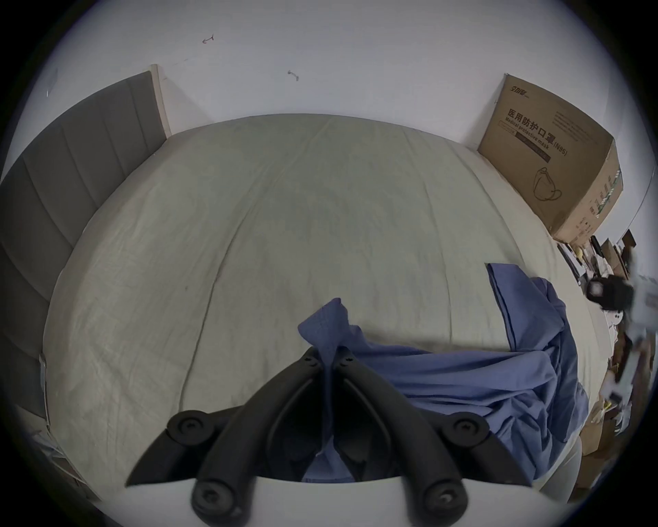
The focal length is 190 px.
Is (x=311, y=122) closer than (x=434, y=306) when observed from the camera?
No

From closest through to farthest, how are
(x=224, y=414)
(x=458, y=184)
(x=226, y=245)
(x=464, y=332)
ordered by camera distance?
(x=224, y=414), (x=464, y=332), (x=226, y=245), (x=458, y=184)

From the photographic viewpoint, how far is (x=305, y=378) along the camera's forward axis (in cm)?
7.6

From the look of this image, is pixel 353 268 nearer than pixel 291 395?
No

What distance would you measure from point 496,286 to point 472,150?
889 mm

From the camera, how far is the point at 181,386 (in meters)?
0.128

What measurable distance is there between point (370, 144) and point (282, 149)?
0.231m

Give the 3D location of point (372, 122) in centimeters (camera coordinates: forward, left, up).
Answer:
(61.0, -16.4, 54.6)

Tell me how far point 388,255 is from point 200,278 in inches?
9.02

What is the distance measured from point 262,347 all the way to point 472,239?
350mm

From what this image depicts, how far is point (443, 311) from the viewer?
19.9 cm

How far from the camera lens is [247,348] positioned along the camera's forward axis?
162 mm

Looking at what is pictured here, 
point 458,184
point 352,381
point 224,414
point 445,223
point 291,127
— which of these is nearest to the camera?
point 224,414

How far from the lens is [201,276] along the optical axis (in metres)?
0.198

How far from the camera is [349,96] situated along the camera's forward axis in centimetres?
58.2

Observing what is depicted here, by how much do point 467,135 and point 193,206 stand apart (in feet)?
3.722

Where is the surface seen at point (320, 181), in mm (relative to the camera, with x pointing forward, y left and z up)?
(317, 15, 143)

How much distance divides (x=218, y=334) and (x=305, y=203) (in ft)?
0.689

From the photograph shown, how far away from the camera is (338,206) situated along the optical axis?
0.282 meters

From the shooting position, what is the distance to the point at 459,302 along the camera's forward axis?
0.207 meters

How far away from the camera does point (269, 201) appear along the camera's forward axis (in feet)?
0.914

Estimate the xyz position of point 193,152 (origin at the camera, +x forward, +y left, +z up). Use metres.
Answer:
(0.401, 0.380, 0.315)

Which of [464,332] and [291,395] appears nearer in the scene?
[291,395]
